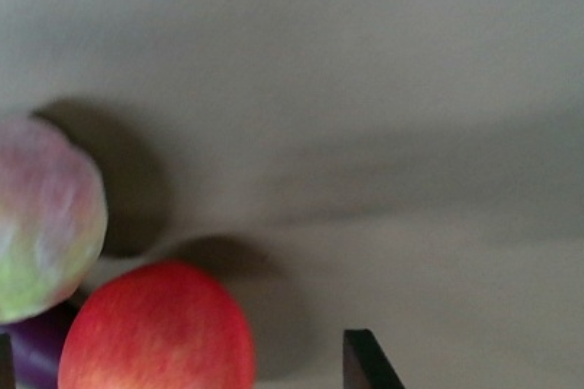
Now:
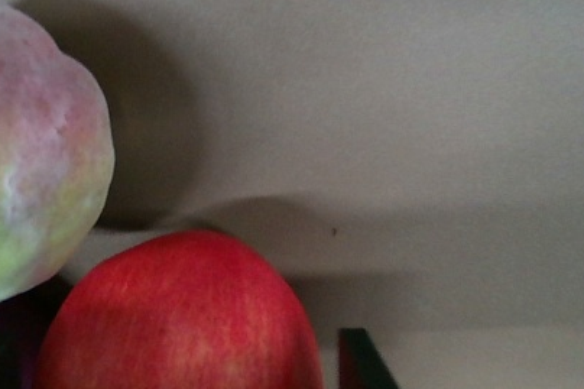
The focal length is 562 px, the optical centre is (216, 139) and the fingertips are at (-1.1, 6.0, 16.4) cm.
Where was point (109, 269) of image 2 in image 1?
[105, 291]
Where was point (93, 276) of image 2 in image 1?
[97, 297]
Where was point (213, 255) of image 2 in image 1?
[169, 281]
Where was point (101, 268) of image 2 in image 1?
[101, 290]
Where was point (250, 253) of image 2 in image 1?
[202, 279]
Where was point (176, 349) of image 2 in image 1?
[143, 342]
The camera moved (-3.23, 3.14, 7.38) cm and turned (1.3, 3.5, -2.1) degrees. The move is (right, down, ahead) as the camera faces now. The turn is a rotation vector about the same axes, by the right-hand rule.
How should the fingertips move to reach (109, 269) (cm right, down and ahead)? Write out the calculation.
Match in image 1: (105, 291)
Lens distortion: small
Without the rotation = (105, 291) rotated by (-1.3, -3.5, 2.1) degrees = (62, 302)
Disparity in x = 62 - 109 = -47 px
Pixels from centre = 62 - 216 = -154 px
Depth = (focal length * move right - pixels from centre * move ahead) / disparity = (562 * (-3.23) - (-154) * 7.38) / (-47) = (-1815.26 - (-1136.52)) / (-47) = -678.74 / (-47) = 14.4 cm
Right of the camera = (x - centre x) * depth / focal length = (109 - 216) * 14.4 / 562 = -2.7 cm
Down from the camera = (y - centre y) * depth / focal length = (269 - 139) * 14.4 / 562 = 3.3 cm
Offset = (right, down, depth) - fingertips = (-2.7, 3.3, 14.4) - (-1.1, 6.0, 16.4) = (-1.6, -2.7, -2.0) cm
Between the fingers? no
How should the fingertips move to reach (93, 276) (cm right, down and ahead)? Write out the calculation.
Match in image 1: (97, 297)
Lens distortion: small
Without the rotation = (97, 297) rotated by (-1.3, -3.5, 2.1) degrees = (54, 308)
Disparity in x = 54 - 93 = -39 px
Pixels from centre = 54 - 216 = -162 px
Depth = (focal length * move right - pixels from centre * move ahead) / disparity = (562 * (-3.23) - (-162) * 7.38) / (-39) = (-1815.26 - (-1195.56)) / (-39) = -619.7 / (-39) = 15.9 cm
Right of the camera = (x - centre x) * depth / focal length = (93 - 216) * 15.9 / 562 = -3.5 cm
Down from the camera = (y - centre y) * depth / focal length = (276 - 139) * 15.9 / 562 = 3.9 cm
Offset = (right, down, depth) - fingertips = (-3.5, 3.9, 15.9) - (-1.1, 6.0, 16.4) = (-2.4, -2.1, -0.5) cm
Between the fingers? no
